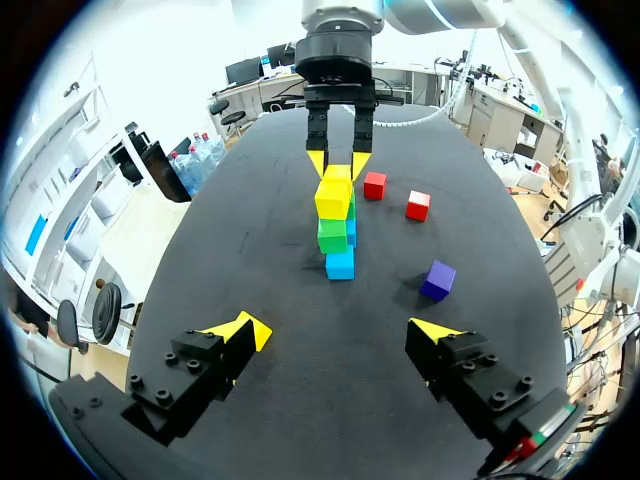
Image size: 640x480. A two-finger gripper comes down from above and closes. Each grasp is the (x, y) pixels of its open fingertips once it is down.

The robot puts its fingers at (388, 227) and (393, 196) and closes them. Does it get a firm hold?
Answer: No

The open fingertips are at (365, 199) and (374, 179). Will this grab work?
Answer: Yes

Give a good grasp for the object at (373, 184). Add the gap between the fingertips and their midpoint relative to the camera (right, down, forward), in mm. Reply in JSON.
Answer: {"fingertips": [[359, 187], [390, 192]], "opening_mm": 52, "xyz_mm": [73, -88, 328]}

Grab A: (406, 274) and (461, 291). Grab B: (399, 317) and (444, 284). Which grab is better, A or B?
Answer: A

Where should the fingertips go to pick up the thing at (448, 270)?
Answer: [[416, 275], [453, 293]]

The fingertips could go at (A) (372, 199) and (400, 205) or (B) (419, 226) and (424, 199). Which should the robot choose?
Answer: B

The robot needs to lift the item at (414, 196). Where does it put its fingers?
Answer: [[400, 206], [433, 215]]

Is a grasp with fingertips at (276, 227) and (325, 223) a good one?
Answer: No

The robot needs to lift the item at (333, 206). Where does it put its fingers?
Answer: [[310, 215], [360, 212]]

